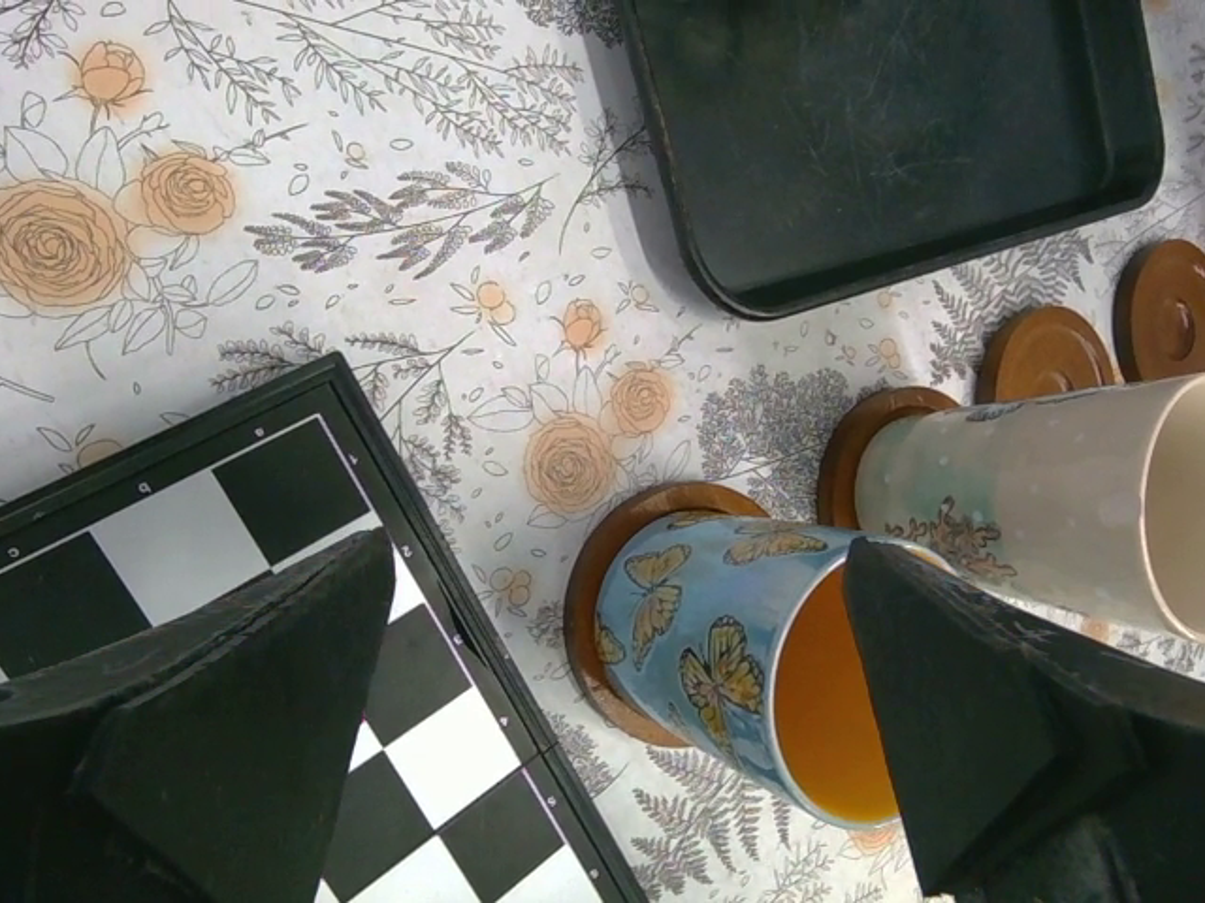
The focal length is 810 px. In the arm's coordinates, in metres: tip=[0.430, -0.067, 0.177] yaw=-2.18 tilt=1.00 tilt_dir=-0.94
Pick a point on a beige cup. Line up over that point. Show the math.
Beige cup: at (1096, 497)
Where the gripper would land: (434, 532)
Gap right in the picture: about 0.190 m
Gap up in the picture: about 0.012 m
Picture right, in the arm's axes = (cos(yaw), sin(yaw)) = (cos(-2.18), sin(-2.18)) = (-0.572, -0.820)
Picture up, in the arm's axes = (-sin(yaw), cos(yaw)) = (0.820, -0.572)
Move = gap right * picture right + gap up * picture up = 0.190 * (-0.572, -0.820) + 0.012 * (0.820, -0.572) = (-0.099, -0.163) m
New position = tip + move = (0.430, -0.067) + (-0.099, -0.163) = (0.331, -0.230) m
Length of the move = sqrt((-0.099)^2 + (-0.163)^2) = 0.191 m
Lined up already (within 0.02 m)? 0.191 >= 0.02, so no
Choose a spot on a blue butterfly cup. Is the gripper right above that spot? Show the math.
Blue butterfly cup: at (725, 648)
Where the gripper would land: (434, 532)
Gap right in the picture: about 0.064 m
Gap up in the picture: about -0.031 m
Picture right, in the arm's axes = (cos(yaw), sin(yaw)) = (cos(-2.18), sin(-2.18)) = (-0.572, -0.820)
Picture up, in the arm's axes = (-sin(yaw), cos(yaw)) = (0.820, -0.572)
Move = gap right * picture right + gap up * picture up = 0.064 * (-0.572, -0.820) + (-0.031) * (0.820, -0.572) = (-0.062, -0.035) m
New position = tip + move = (0.430, -0.067) + (-0.062, -0.035) = (0.368, -0.102) m
Length of the move = sqrt((-0.062)^2 + (-0.035)^2) = 0.071 m
Lined up (within 0.02 m)? 0.071 >= 0.02, so no
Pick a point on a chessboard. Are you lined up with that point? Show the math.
Chessboard: at (471, 826)
Where the gripper would land: (434, 532)
Gap right in the picture: about 0.015 m
Gap up in the picture: about -0.103 m
Picture right, in the arm's axes = (cos(yaw), sin(yaw)) = (cos(-2.18), sin(-2.18)) = (-0.572, -0.820)
Picture up, in the arm's axes = (-sin(yaw), cos(yaw)) = (0.820, -0.572)
Move = gap right * picture right + gap up * picture up = 0.015 * (-0.572, -0.820) + (-0.103) * (0.820, -0.572) = (-0.093, 0.047) m
New position = tip + move = (0.430, -0.067) + (-0.093, 0.047) = (0.337, -0.020) m
Length of the move = sqrt((-0.093)^2 + 0.047^2) = 0.104 m
Lined up (within 0.02 m)? 0.104 >= 0.02, so no
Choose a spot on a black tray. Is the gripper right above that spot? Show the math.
Black tray: at (891, 136)
Where the gripper would land: (434, 532)
Gap right in the picture: about 0.225 m
Gap up in the picture: about 0.191 m
Picture right, in the arm's axes = (cos(yaw), sin(yaw)) = (cos(-2.18), sin(-2.18)) = (-0.572, -0.820)
Picture up, in the arm's axes = (-sin(yaw), cos(yaw)) = (0.820, -0.572)
Move = gap right * picture right + gap up * picture up = 0.225 * (-0.572, -0.820) + 0.191 * (0.820, -0.572) = (0.028, -0.294) m
New position = tip + move = (0.430, -0.067) + (0.028, -0.294) = (0.458, -0.361) m
Length of the move = sqrt(0.028^2 + (-0.294)^2) = 0.295 m
Lined up (within 0.02 m)? 0.295 >= 0.02, so no
